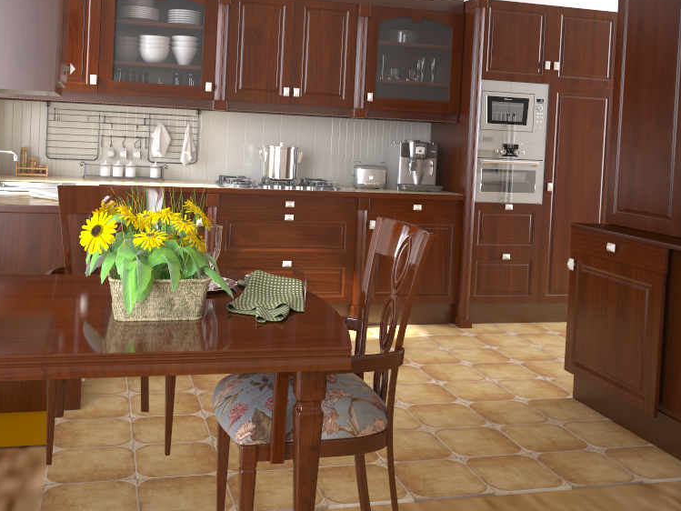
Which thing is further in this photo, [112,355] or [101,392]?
[101,392]

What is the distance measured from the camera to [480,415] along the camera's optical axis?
11.4 ft

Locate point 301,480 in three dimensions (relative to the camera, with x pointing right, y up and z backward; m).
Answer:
(-0.07, -0.42, -1.56)

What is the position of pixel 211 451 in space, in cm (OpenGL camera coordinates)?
(-46, -69, -295)

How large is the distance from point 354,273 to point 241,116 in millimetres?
1245

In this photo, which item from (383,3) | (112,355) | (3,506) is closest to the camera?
(112,355)

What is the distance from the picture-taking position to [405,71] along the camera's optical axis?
4.87 metres

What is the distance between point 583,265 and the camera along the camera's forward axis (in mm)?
3587

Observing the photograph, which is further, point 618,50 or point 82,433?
point 618,50

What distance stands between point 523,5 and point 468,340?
6.85 ft

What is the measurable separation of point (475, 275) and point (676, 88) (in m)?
2.10

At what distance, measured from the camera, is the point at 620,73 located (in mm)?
3545

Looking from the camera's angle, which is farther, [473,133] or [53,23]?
[473,133]

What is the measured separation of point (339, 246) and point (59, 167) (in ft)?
5.80

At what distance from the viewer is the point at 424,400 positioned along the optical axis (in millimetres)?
3627

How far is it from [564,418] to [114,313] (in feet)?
7.83

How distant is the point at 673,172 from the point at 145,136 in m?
3.09

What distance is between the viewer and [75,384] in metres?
3.26

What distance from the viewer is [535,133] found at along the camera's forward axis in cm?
506

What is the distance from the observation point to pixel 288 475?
2.78 m

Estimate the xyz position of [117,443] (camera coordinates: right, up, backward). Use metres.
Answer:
(-0.80, -0.67, -2.97)

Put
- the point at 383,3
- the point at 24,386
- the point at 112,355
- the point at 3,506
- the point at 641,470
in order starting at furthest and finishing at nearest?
the point at 383,3, the point at 24,386, the point at 641,470, the point at 3,506, the point at 112,355

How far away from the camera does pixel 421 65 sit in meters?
4.90
